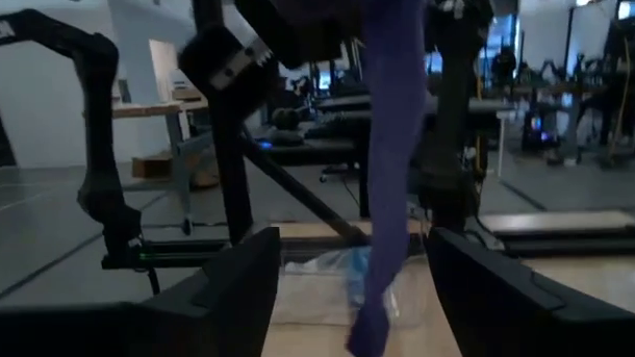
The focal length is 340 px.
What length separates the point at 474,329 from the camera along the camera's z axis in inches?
3.08

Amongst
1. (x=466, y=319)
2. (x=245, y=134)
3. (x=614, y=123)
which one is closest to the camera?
(x=466, y=319)

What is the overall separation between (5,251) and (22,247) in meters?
0.100

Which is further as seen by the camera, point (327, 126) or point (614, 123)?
point (614, 123)

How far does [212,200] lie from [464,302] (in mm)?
3451

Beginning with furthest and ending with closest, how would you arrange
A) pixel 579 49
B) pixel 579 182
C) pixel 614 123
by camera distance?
pixel 579 49 → pixel 614 123 → pixel 579 182

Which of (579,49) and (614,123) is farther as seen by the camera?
(579,49)

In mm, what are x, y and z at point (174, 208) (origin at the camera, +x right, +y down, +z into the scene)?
(-1394, 295, 3301)

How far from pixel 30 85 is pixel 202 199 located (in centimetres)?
296.7

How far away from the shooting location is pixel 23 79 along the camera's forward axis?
424.9cm

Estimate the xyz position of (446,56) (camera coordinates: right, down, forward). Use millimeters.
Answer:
(194, -183, 507)

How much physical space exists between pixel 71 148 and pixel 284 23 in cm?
546.4

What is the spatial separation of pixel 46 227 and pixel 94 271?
4.014 feet

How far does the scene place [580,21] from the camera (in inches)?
161.38

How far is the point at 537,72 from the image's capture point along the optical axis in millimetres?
4400

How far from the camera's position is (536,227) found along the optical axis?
0.628 metres

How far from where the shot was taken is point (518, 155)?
163.99 inches

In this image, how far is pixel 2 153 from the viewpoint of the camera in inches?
177.77

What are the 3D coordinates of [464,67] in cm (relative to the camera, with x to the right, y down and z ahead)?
(21.9, -16.6, 50.0)

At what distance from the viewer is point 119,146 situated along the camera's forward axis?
3.841 metres

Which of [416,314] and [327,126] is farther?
[327,126]

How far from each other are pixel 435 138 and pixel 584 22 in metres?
5.048

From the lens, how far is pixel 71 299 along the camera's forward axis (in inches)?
73.62
